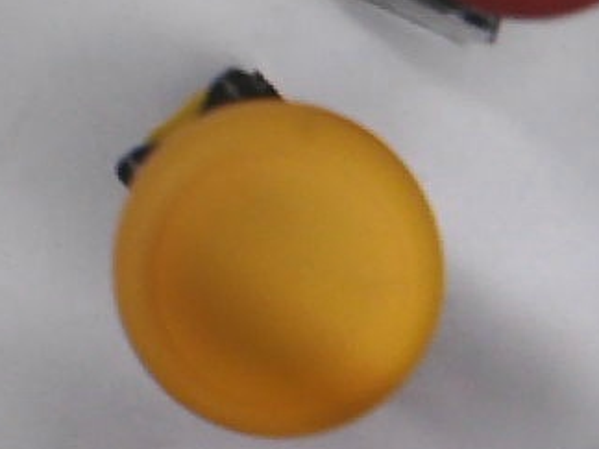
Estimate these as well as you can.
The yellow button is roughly 3.8 cm across.
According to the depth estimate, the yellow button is 10.2 cm from the camera.
